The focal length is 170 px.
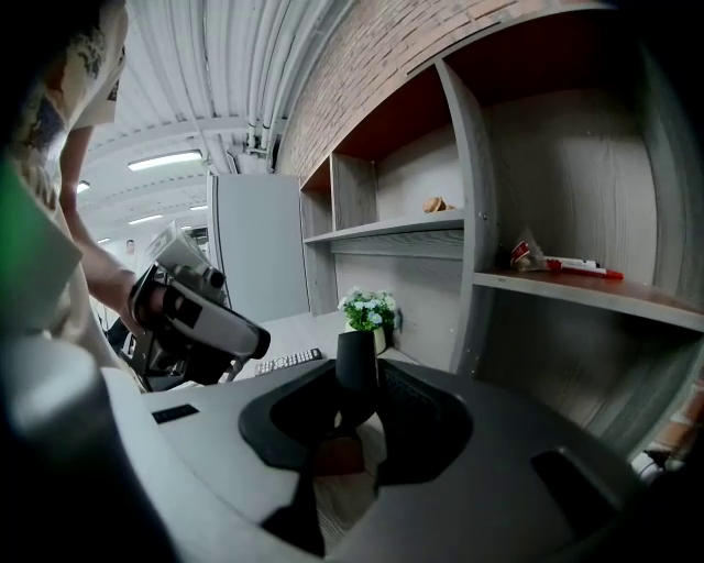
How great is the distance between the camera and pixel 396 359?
41.8 cm

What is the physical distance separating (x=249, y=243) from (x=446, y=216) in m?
1.01

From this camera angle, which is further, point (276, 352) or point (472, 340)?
point (276, 352)

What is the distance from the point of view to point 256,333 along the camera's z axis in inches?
4.22

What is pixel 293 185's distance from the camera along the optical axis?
930 millimetres

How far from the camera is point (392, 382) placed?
8.9 cm

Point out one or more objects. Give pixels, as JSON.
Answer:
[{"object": "red pen", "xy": [580, 267]}]

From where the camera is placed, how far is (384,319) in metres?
0.43

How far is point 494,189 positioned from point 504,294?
160mm

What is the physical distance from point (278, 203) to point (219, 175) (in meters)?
0.40

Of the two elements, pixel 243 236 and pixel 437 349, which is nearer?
pixel 437 349

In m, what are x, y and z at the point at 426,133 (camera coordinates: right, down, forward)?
(0.143, -0.305, 0.266)

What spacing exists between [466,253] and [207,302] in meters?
0.23

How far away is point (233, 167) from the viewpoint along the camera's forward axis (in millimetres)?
2160

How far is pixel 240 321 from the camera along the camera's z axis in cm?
10.5

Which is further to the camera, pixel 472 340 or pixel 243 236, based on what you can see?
pixel 243 236

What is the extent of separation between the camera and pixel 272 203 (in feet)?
2.91

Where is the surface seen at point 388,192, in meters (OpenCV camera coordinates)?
(0.081, -0.226, 0.400)
